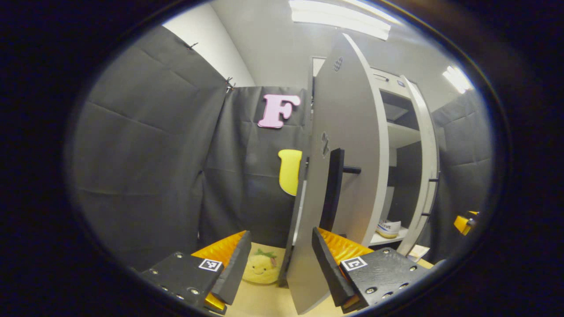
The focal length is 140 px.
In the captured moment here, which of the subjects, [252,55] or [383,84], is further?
[252,55]

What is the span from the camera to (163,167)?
61.8cm

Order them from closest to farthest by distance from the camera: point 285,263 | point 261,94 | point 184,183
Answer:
point 285,263, point 184,183, point 261,94

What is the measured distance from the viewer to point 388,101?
1.576ft

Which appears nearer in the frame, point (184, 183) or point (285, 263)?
point (285, 263)

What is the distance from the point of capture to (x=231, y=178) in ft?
3.339

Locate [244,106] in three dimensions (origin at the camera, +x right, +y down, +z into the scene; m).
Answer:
(-0.306, -0.526, 1.105)

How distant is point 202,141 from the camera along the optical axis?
3.108 feet

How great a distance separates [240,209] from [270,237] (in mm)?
343

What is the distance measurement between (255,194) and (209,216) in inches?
19.35

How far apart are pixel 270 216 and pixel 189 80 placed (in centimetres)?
127.1

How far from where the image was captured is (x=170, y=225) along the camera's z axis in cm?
61.8

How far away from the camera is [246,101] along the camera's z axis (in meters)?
1.113

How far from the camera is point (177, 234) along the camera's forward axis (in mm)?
659

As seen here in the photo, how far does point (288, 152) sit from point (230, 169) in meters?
0.462

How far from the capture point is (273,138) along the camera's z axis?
105.2cm

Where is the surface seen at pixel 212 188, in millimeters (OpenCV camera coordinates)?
(-542, 255, 1016)

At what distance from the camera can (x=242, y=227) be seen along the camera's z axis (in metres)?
0.977

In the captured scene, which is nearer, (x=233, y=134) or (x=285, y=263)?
(x=285, y=263)

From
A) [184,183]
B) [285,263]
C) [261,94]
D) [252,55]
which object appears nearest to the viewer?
[285,263]

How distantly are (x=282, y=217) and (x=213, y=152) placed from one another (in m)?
0.790

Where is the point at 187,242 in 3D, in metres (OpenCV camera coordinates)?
(-0.720, 0.717, 0.729)

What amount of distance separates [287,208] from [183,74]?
130.9cm
